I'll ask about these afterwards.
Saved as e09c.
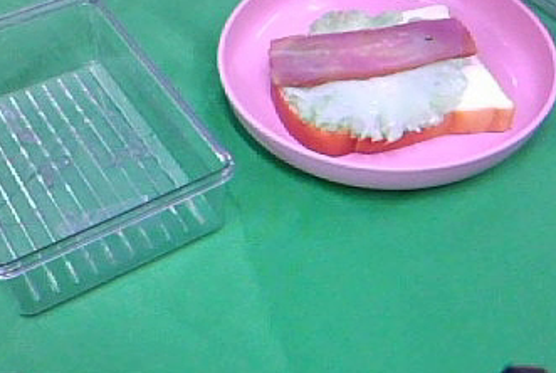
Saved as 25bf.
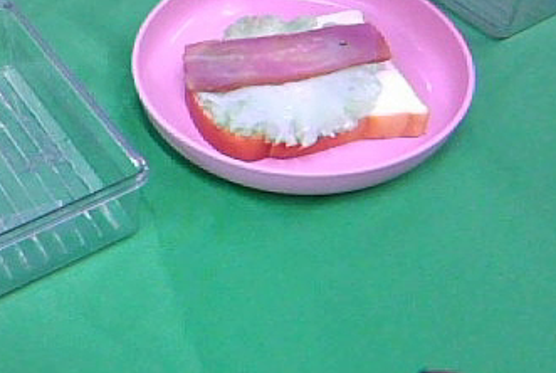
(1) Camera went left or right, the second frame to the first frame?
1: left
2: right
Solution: 1
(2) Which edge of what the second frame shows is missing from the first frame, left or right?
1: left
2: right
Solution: 2
